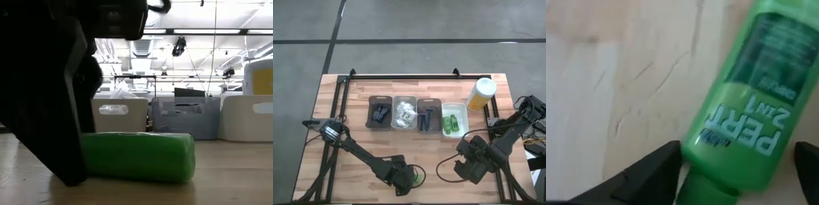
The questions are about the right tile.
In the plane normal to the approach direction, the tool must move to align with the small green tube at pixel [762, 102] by 1 cm to the right and 3 cm up.
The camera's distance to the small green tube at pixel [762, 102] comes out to 8 cm.
